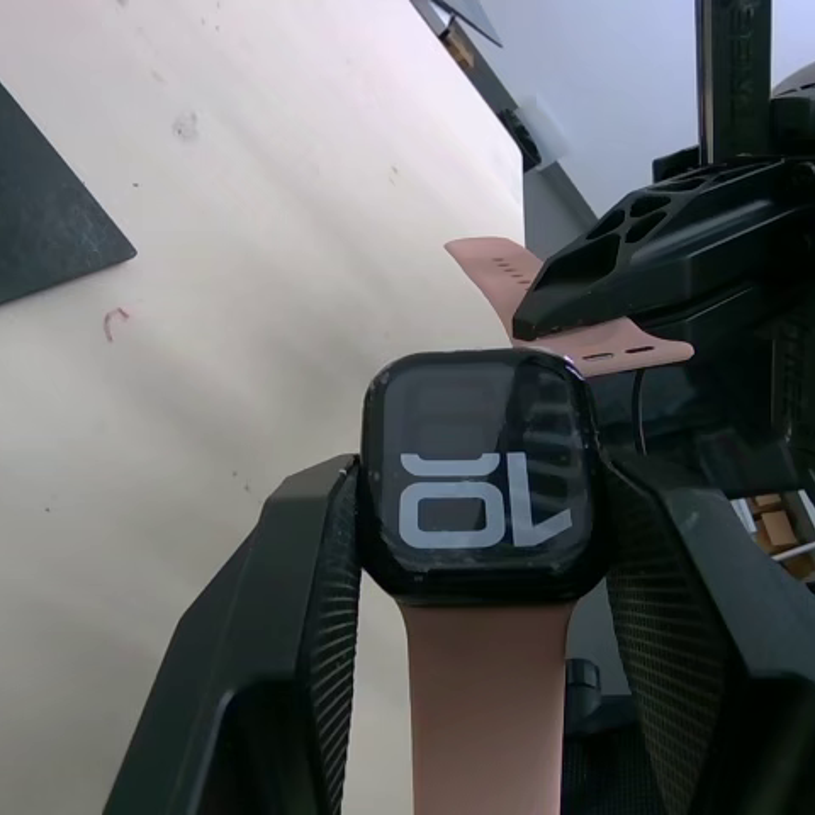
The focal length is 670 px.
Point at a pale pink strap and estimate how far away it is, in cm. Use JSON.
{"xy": [486, 666], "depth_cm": 9.2}
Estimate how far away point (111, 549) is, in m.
0.14
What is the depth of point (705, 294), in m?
0.12
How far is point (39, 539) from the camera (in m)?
0.13
